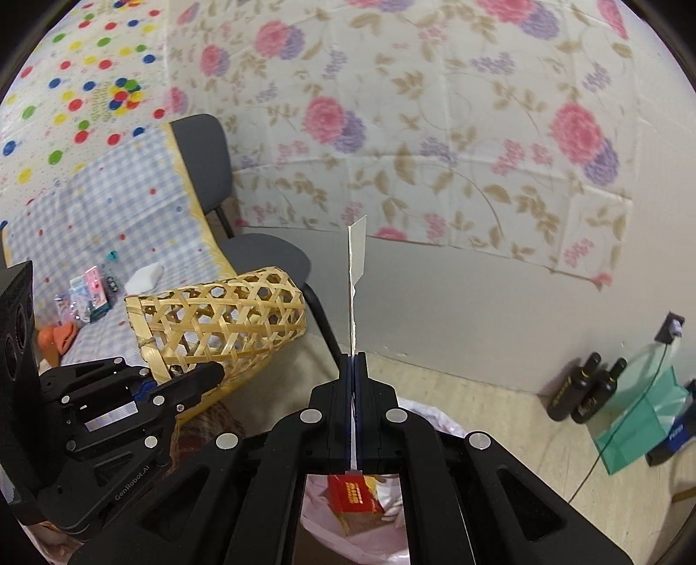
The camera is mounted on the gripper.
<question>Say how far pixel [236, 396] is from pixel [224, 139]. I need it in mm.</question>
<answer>Around 763mm, point to point.</answer>
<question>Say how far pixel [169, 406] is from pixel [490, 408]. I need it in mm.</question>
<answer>Around 752mm, point to point.</answer>
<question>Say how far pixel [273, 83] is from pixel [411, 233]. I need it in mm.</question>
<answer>Around 487mm, point to point.</answer>
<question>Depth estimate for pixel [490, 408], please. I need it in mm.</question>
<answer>It's about 627mm away.</answer>
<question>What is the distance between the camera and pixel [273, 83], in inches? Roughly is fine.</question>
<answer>Roughly 18in from the viewpoint.</answer>
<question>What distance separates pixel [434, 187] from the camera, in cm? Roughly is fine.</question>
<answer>Estimated at 47cm.</answer>
